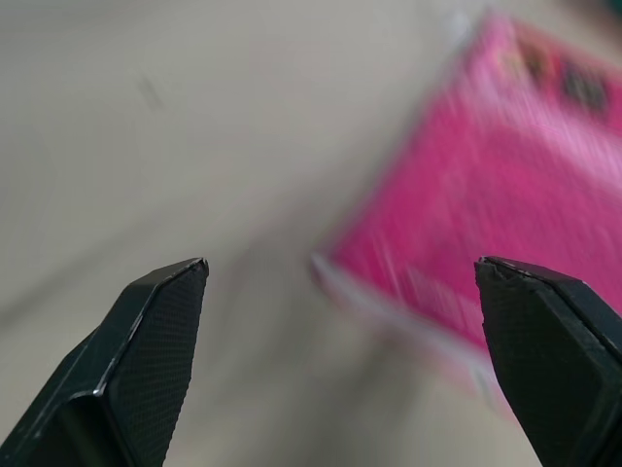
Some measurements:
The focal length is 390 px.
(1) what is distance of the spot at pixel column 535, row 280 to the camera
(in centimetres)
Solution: 8
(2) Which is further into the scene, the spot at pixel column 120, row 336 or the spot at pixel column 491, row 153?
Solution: spot at pixel column 491, row 153
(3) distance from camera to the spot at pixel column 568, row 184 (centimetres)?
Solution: 17
